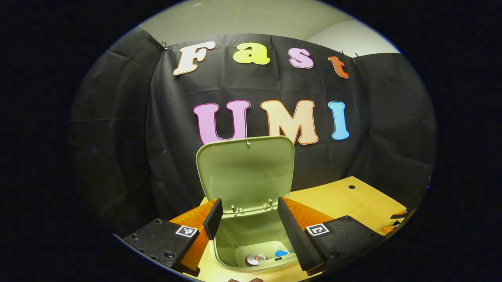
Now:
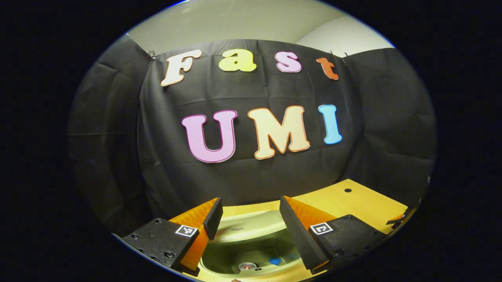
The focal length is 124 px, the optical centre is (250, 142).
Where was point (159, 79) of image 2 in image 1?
[172, 68]
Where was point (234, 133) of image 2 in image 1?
[246, 123]
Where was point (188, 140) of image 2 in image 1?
[199, 128]
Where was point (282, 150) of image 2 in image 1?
[292, 142]
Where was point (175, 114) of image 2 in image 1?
[187, 102]
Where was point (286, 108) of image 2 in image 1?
[297, 102]
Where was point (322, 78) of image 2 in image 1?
[332, 76]
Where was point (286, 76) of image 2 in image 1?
[298, 72]
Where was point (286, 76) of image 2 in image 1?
[299, 72]
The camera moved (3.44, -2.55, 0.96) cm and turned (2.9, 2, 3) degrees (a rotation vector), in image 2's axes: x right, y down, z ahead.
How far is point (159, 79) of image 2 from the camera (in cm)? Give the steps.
Same point in image 1: (172, 68)
Lens distortion: too large to triangulate
Estimated depth ≈ 54.1 cm
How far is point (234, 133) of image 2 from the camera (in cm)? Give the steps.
Same point in image 1: (246, 123)
Lens distortion: small
Corrected for the turn = (246, 123) rotated by (-2.9, -2, -3) degrees = (241, 130)
Shift in x = 241 - 234 = 7 px, too small to triangulate
Estimated depth ≈ 63.4 cm
